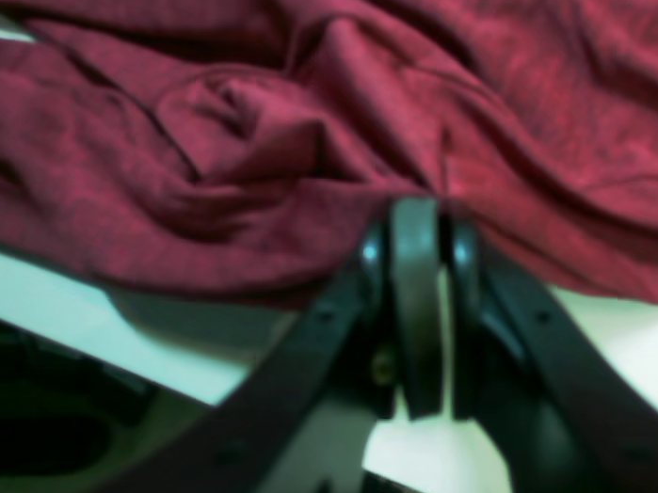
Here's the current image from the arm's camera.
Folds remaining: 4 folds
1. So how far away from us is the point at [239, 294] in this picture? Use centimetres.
16.4 cm.
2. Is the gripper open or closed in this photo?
The gripper appears to be closed or nearly closed.
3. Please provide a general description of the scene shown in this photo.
A crumpled piece of dark red fabric lies across a white surface. A dark gripper extends from the bottom of the image towards the edge of the fabric. The lower left corner, beyond the edge of the white surface, is dark and indistinct.
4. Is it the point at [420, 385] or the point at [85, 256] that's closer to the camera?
The point at [420, 385].
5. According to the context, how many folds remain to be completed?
4 folds
